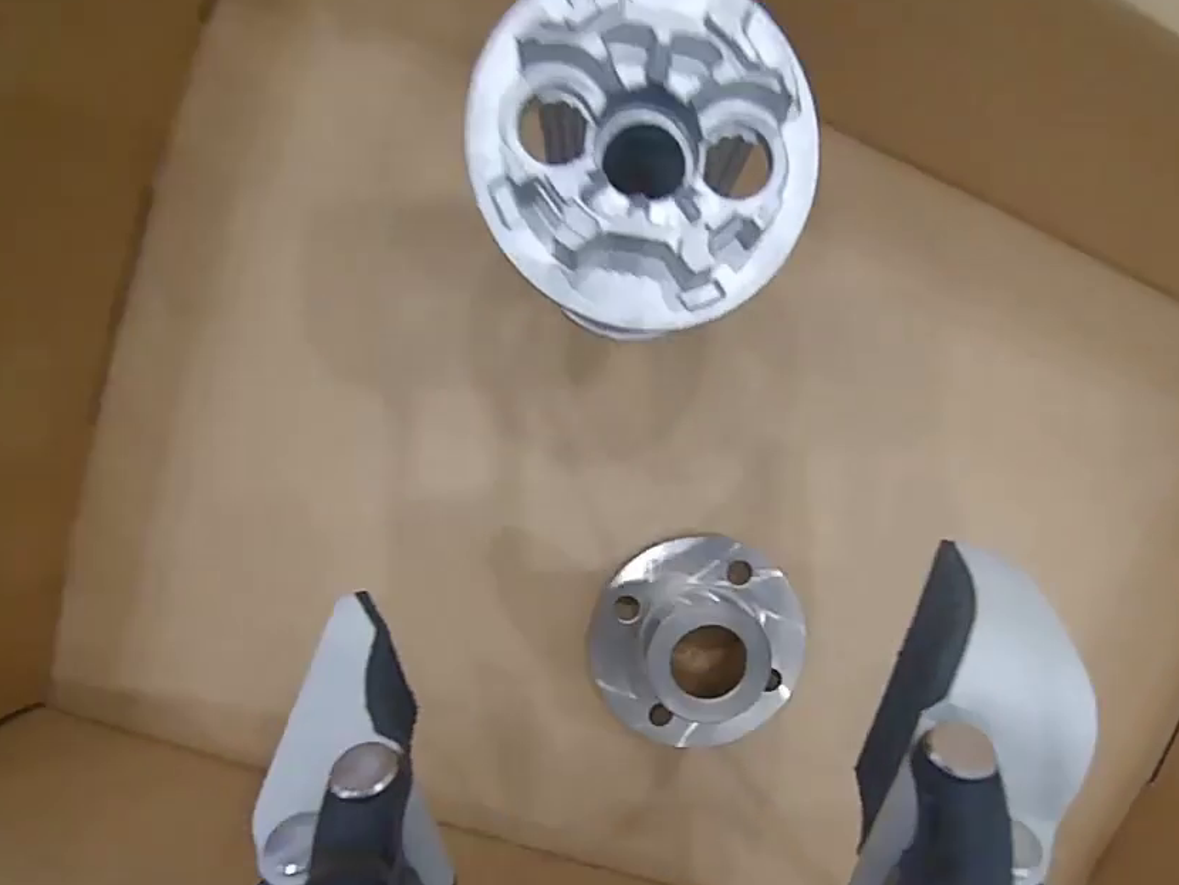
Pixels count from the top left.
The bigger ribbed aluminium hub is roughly 6cm across.
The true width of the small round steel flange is 6cm.
